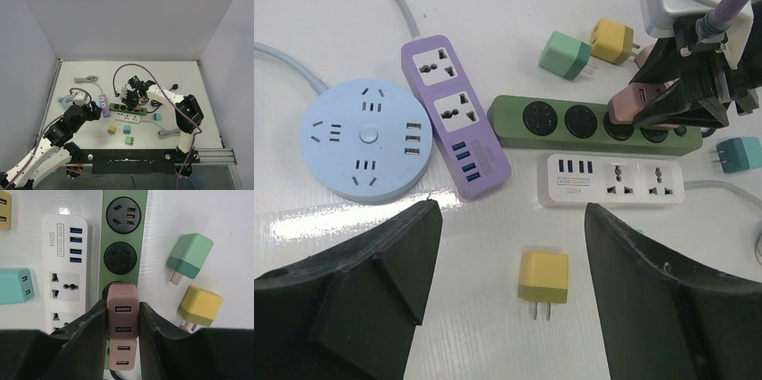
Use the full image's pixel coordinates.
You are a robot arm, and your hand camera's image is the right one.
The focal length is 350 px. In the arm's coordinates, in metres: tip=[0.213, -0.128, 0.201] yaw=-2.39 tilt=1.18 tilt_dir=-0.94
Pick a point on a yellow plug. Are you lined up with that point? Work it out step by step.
Yellow plug: pixel (544, 277)
Going straight down, the gripper lands at: (460, 238)
Offset right in the picture ~ 0.074 m
Offset up in the picture ~ -0.035 m
Picture right, in the arm's axes = (cos(yaw), sin(yaw)) = (cos(-2.39), sin(-2.39)) = (-0.731, -0.683)
Picture up, in the arm's axes = (-sin(yaw), cos(yaw)) = (0.683, -0.731)
Move = offset right * picture right + offset up * picture up = 0.074 * (-0.731, -0.683) + (-0.035) * (0.683, -0.731) = (-0.078, -0.025) m
Target = tip + move = (0.213, -0.128) + (-0.078, -0.025) = (0.135, -0.153) m
Length of the move = sqrt((-0.078)**2 + (-0.025)**2) = 0.082 m
Lined up (within 0.02 m)? 0.082 >= 0.02, so no
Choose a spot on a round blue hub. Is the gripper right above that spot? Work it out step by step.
Round blue hub: pixel (367, 138)
Going straight down, the gripper lands at: (460, 238)
Offset right in the picture ~ -0.088 m
Offset up in the picture ~ 0.078 m
Picture right, in the arm's axes = (cos(yaw), sin(yaw)) = (cos(-2.39), sin(-2.39)) = (-0.731, -0.683)
Picture up, in the arm's axes = (-sin(yaw), cos(yaw)) = (0.683, -0.731)
Move = offset right * picture right + offset up * picture up = -0.088 * (-0.731, -0.683) + 0.078 * (0.683, -0.731) = (0.118, 0.003) m
Target = tip + move = (0.213, -0.128) + (0.118, 0.003) = (0.331, -0.125) m
Length of the move = sqrt(0.118**2 + 0.003**2) = 0.118 m
Lined up (within 0.02 m)? 0.118 >= 0.02, so no
